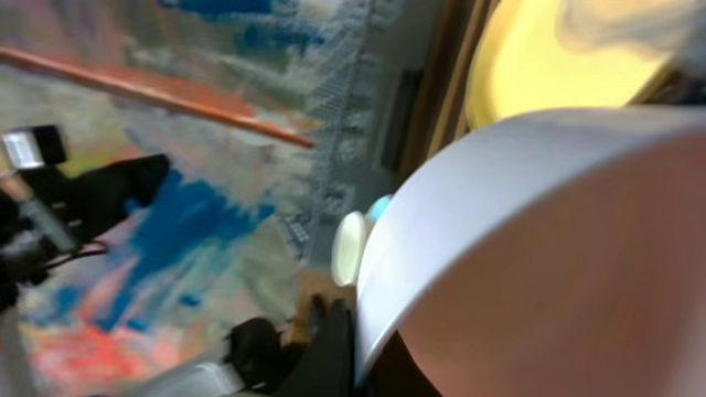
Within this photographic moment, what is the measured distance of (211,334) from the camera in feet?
3.511

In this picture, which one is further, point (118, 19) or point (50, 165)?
point (118, 19)

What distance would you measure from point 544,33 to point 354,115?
25.7 cm

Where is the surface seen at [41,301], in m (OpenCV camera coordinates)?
(-0.812, 0.276, 0.933)

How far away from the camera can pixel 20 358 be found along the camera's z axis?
17.19 inches

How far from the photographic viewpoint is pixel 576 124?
0.075m

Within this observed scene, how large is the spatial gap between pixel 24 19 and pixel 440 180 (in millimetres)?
1157

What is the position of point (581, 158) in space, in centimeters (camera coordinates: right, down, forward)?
(3.9, -0.7, 6.0)

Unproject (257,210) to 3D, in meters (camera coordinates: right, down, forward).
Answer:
(-0.269, 0.039, 1.045)

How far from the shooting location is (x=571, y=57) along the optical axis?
26.1cm

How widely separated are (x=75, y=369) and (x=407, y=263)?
4.209 feet

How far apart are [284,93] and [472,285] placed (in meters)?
0.970

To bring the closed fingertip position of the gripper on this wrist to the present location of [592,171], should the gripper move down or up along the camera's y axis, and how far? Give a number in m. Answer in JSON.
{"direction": "up", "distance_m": 0.039}

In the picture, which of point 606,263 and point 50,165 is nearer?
point 606,263

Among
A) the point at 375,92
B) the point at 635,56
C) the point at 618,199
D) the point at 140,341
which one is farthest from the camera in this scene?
the point at 140,341

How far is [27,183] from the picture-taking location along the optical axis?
1.078 ft

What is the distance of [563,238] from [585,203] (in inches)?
0.59

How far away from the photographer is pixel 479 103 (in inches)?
13.28

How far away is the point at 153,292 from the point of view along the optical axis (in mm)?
1002

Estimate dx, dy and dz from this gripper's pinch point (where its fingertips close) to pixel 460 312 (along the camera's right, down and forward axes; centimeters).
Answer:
(3.9, 0.6, 3.2)

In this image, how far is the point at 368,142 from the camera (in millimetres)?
506

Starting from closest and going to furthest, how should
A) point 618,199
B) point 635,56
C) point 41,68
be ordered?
point 618,199, point 635,56, point 41,68

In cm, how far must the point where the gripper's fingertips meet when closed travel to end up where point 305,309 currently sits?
78.1

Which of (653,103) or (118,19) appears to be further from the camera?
(118,19)

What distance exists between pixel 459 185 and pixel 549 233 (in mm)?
58

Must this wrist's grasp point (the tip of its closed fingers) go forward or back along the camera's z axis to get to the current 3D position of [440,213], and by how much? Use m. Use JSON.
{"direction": "back", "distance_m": 0.017}

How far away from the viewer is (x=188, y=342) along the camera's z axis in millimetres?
1054
